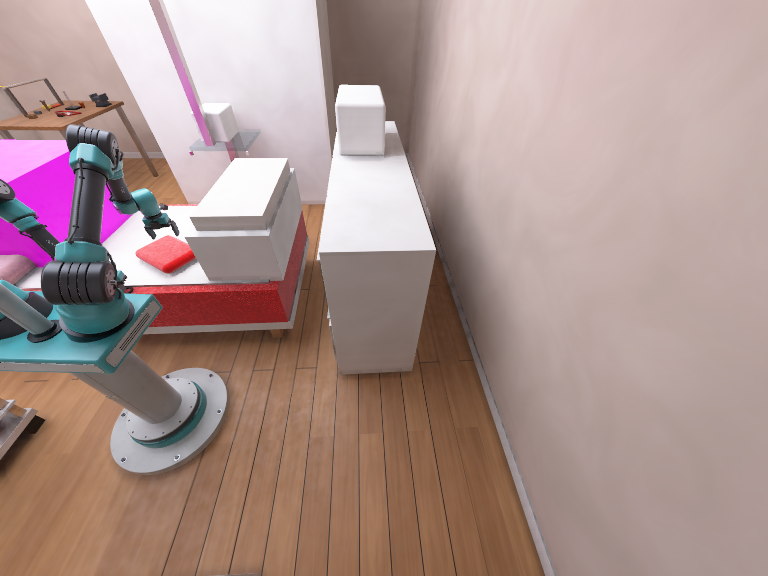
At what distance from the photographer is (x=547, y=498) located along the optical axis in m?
1.126

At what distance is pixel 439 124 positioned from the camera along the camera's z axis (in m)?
2.496

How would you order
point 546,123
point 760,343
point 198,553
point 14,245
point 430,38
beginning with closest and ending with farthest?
point 760,343
point 546,123
point 198,553
point 14,245
point 430,38

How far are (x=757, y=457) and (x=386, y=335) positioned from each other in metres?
1.169

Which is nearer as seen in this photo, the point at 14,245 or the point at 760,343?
the point at 760,343

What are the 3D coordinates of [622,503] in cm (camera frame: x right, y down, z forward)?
(67.2, 60.7, 79.1)

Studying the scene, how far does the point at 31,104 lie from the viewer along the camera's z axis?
3.436 m

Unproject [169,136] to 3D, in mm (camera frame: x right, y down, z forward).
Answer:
(-1984, -1402, 2596)

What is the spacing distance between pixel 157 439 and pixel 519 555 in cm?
170.2

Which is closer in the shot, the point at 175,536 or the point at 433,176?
the point at 175,536

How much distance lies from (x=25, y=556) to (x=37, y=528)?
0.295 feet

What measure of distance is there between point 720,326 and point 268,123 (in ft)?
10.160

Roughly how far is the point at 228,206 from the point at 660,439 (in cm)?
176.0

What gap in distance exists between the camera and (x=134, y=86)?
2.320 meters

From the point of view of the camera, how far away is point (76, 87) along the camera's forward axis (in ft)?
10.992

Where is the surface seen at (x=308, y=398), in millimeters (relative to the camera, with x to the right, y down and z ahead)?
(-436, 638, 1621)

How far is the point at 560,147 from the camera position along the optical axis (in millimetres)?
995

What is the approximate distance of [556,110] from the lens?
3.312ft

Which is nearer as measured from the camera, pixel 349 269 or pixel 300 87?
pixel 349 269

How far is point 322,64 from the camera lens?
7.615 feet

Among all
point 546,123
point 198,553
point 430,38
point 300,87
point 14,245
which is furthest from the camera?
point 430,38

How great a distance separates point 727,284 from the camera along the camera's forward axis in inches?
21.58

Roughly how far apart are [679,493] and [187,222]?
2.545 metres
